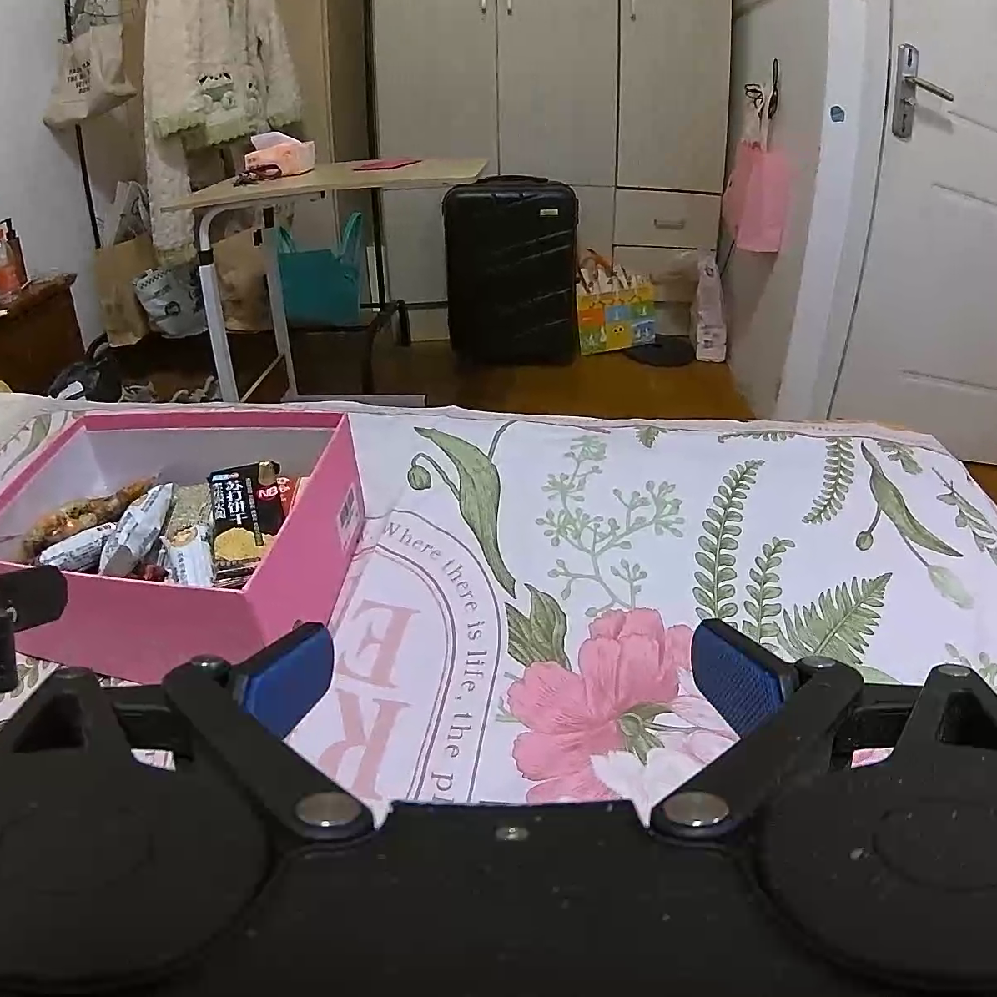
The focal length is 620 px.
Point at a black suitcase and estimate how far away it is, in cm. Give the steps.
Pixel: (511, 230)
Endpoints: (447, 270), (576, 270)
Size in the image = 576 - 447 = 129 px
Physical size ≈ 35.8 cm
Distance = focal length * physical size / size in the image = 620 * 35.8 / 129 = 172.1 cm
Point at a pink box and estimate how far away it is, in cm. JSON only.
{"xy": [131, 629], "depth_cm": 34.3}
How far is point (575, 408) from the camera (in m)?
1.640
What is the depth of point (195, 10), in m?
1.041
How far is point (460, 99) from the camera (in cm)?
153.1
